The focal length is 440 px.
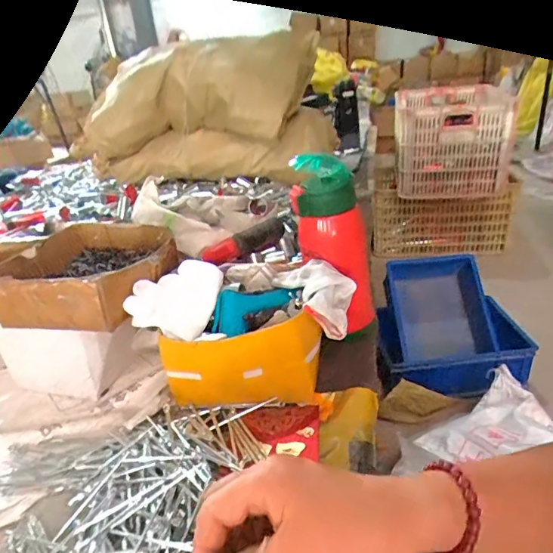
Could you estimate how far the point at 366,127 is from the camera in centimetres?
174.5

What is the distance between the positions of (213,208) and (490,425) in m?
0.78

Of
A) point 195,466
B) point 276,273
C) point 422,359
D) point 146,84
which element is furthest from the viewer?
point 422,359

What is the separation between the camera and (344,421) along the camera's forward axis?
429mm

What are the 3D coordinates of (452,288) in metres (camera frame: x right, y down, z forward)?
(0.513, 0.036, 1.292)

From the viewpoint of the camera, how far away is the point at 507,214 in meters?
2.19

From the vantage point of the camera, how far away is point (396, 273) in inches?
54.83

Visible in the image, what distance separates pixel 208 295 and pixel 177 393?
0.358 ft

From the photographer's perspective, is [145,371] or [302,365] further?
[145,371]

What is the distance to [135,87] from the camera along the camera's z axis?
3.625 ft

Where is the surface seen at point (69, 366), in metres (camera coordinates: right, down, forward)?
(-0.241, 0.104, 0.514)

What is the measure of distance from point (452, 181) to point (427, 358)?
3.147ft

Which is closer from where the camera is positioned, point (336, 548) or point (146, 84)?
point (336, 548)

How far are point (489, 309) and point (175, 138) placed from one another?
38.50 inches

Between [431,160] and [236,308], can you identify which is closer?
[236,308]

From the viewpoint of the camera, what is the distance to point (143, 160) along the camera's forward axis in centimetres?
117.2

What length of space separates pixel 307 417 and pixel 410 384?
793 millimetres

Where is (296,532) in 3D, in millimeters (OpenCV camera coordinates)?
(12, 151, 261)

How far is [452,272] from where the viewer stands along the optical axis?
1.30 meters

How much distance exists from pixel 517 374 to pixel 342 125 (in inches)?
35.68

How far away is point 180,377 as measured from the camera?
0.45 metres

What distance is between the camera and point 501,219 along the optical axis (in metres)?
2.18

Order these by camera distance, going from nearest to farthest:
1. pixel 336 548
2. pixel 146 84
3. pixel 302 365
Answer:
pixel 336 548 → pixel 302 365 → pixel 146 84
